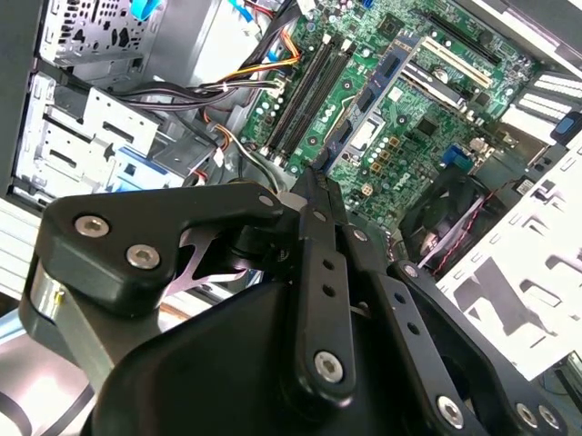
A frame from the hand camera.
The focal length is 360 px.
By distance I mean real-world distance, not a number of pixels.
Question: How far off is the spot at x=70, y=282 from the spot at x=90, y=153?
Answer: About 28.8 centimeters.

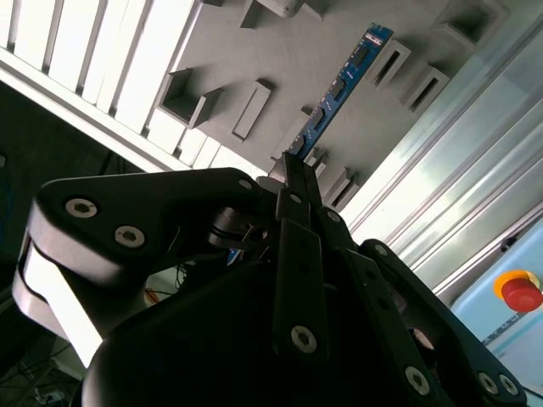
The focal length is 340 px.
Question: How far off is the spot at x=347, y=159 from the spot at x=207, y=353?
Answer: About 27.6 centimeters.

